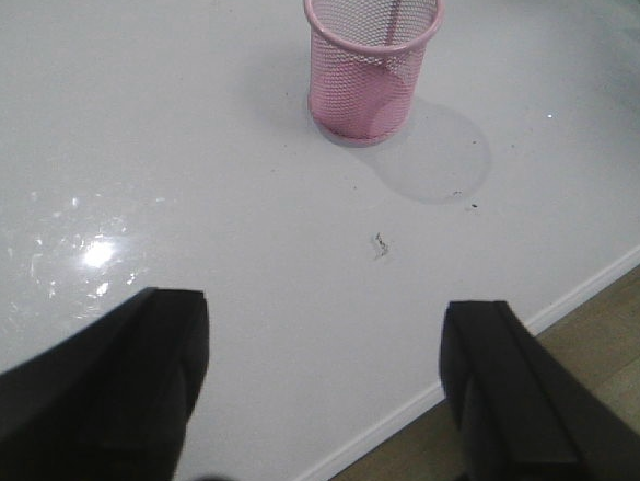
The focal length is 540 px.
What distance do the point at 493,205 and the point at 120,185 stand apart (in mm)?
267

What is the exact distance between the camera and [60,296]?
0.348 metres

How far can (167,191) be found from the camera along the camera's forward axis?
384 millimetres

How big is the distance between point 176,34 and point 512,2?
30.3 centimetres

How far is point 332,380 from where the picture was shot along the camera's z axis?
327mm

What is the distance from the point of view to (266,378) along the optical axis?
327 millimetres

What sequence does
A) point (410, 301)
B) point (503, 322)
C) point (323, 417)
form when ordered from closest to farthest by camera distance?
point (503, 322)
point (323, 417)
point (410, 301)

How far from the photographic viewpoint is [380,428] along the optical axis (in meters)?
0.316

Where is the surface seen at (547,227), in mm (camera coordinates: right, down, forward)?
(160, -9, 376)

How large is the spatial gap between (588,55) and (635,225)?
16.5cm

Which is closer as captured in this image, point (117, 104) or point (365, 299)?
point (365, 299)

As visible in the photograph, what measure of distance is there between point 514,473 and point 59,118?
424mm

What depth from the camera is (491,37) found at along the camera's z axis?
45.9 centimetres

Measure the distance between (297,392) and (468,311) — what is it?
234 millimetres

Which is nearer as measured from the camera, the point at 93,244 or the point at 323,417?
the point at 323,417

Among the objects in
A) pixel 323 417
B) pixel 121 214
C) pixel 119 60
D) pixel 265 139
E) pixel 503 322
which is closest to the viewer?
pixel 503 322

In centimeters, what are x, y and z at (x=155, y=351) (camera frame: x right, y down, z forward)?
(-2.8, 1.9, 9.3)

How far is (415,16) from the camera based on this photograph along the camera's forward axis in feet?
1.179

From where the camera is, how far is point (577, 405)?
80 millimetres

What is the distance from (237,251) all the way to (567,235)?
0.229m

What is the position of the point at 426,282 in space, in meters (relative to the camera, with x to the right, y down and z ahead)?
(0.070, 0.027, 0.356)

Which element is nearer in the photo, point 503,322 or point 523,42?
point 503,322

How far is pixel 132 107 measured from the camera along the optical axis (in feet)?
1.369
